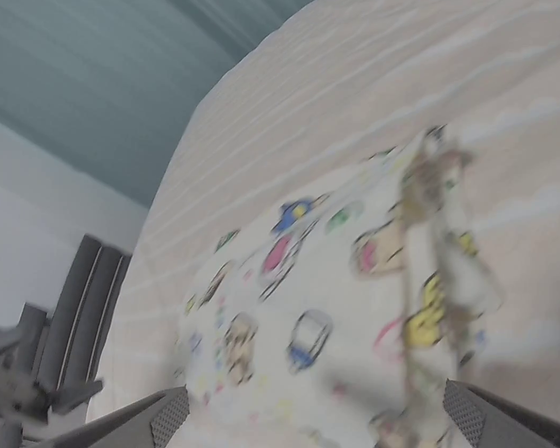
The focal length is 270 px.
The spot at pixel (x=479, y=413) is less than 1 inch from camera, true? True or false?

false

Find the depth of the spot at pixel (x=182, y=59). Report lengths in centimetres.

137.5 centimetres.

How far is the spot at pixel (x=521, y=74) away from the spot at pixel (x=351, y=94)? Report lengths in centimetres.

I'd say 20.7 centimetres.

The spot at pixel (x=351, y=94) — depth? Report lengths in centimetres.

33.9 centimetres.

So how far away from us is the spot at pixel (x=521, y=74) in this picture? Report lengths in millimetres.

Somewhere near 166 millimetres.

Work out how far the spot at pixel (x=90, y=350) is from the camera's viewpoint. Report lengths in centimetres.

Around 158.7 centimetres.

